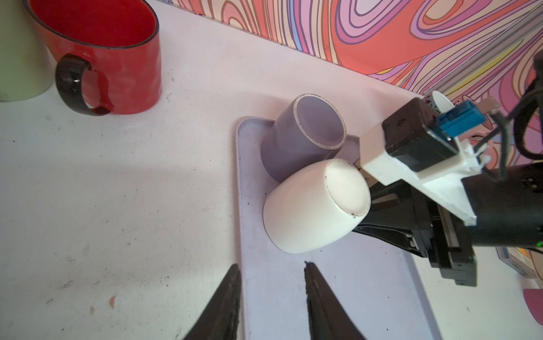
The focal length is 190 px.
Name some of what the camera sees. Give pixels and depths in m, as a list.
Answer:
- white mug [311, 208]: 0.174 m
- purple mug [306, 138]: 0.200 m

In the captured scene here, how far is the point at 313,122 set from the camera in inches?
8.49

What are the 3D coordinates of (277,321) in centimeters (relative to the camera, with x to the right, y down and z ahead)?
(0.4, 14.7, 19.4)

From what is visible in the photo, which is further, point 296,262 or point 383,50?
point 383,50

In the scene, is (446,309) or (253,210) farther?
(446,309)

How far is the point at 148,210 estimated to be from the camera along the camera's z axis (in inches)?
7.48

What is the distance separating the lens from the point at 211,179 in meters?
0.23

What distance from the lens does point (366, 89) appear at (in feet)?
1.63

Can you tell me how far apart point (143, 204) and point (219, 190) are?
3.00 inches

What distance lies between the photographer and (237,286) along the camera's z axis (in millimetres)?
89

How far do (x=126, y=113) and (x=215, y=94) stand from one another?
11.6cm

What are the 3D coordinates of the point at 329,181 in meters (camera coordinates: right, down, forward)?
(0.049, 0.012, 0.166)

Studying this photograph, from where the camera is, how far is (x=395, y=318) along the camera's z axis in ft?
0.82

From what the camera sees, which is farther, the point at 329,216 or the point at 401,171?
the point at 329,216

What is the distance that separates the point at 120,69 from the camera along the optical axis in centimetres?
16.9

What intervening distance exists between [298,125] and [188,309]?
194mm

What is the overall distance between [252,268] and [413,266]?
255 mm

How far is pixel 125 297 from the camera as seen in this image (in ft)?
0.52
